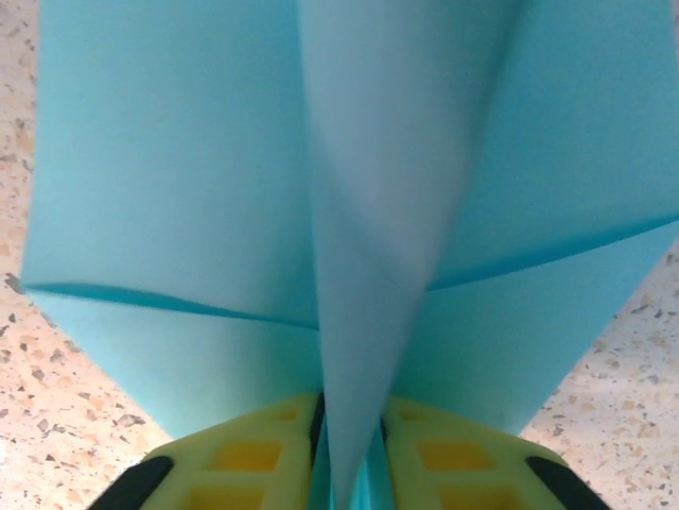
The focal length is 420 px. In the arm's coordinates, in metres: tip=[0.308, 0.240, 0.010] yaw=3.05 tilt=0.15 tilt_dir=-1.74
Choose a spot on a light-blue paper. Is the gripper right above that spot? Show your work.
Light-blue paper: at (171, 252)
Going straight down, the gripper lands at: (347, 413)
Offset right in the image ~ -0.034 m
Offset up in the image ~ 0.038 m
Image right, in the arm's axes = (cos(yaw), sin(yaw)) = (cos(3.05), sin(3.05)) = (-0.996, 0.091)
Image up, in the arm's axes = (-sin(yaw), cos(yaw)) = (-0.091, -0.996)
Move = offset right * image right + offset up * image up = -0.034 * (-0.996, 0.091) + 0.038 * (-0.091, -0.996) = (0.030, -0.041) m
Goal = tip + move = (0.308, 0.240) + (0.030, -0.041) = (0.338, 0.199) m
Distance to move = sqrt(0.030**2 + (-0.041)**2) = 0.051 m
Lined up (within 0.02 m)? 0.051 >= 0.02, so no
